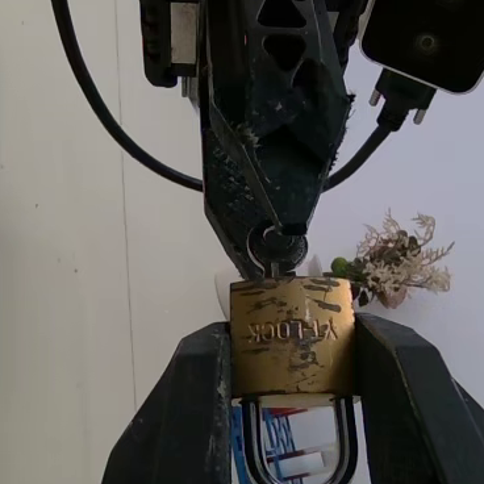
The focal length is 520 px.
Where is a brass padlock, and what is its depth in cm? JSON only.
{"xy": [290, 321], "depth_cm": 9.5}
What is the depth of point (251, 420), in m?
0.10
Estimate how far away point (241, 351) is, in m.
0.10
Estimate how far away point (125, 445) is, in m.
0.07
